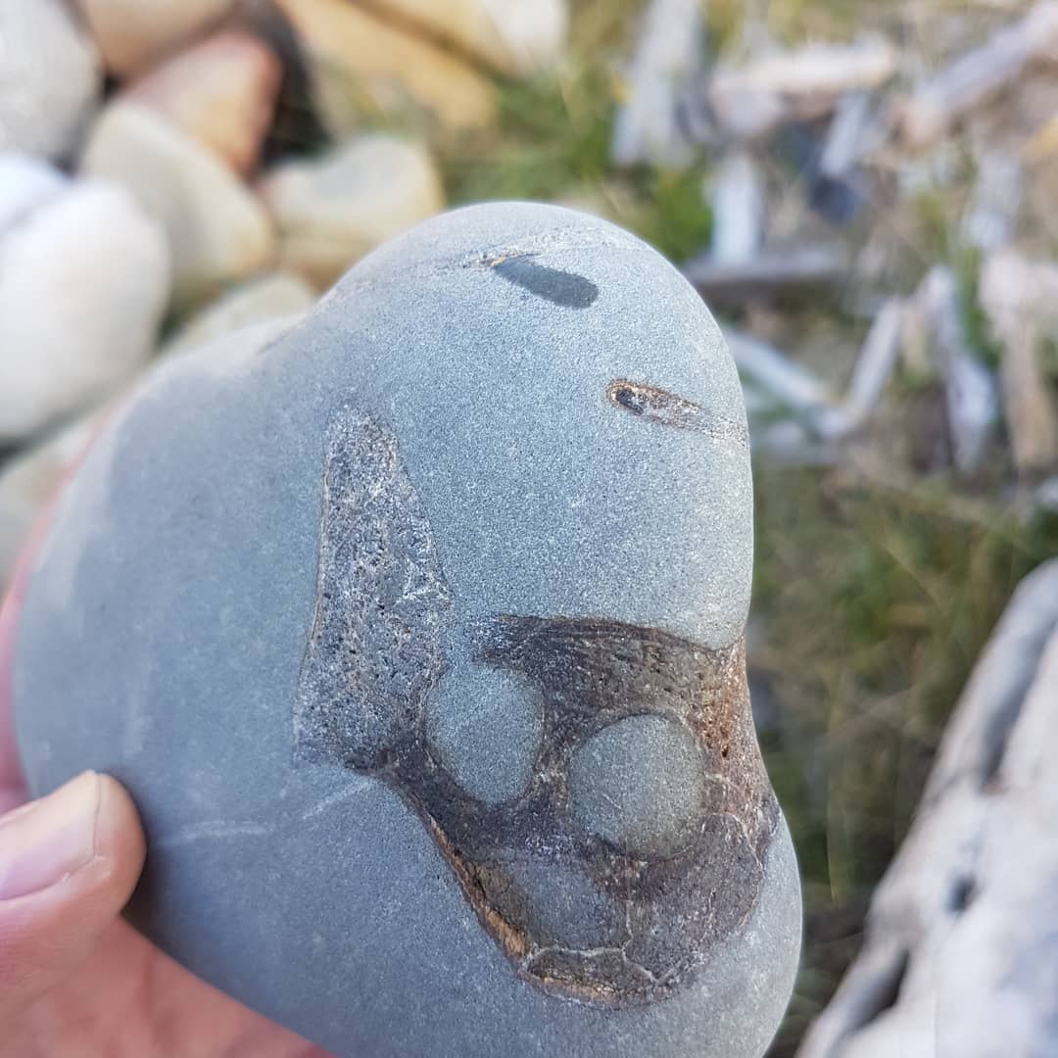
From the image, the width of the eye socket impression at (640, 786) is estimated at 0.020 m.
The estimate for the length of the small dark spot on rock at (672, 410) is 0.021 m.
The straight-line distance between the small dark spot on rock at (672, 410) and the eye socket impression at (640, 786) is 0.053 m.
